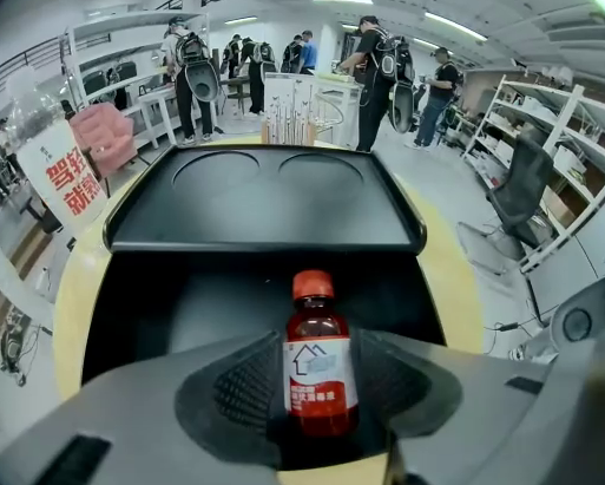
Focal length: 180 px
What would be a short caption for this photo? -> Robot gripper at a bottle in a busy workshop
Which would the camera see as farther away: the spot at (273, 177) or the spot at (264, 216)? -> The spot at (273, 177).
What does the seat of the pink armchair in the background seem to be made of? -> Soft fabric upholstery
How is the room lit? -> Brightly, by long ceiling lights
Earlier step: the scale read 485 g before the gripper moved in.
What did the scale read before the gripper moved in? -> The scale read 485 g.
Estimate the camera's range to the spot at (472, 259). -> 1.088 m.
Would the open black box located at (263, 200) be more than 0.3 m from the camera in this shot? -> No.
How far away does the spot at (218, 106) sit from the point where this was shot? -> 2.758 m.
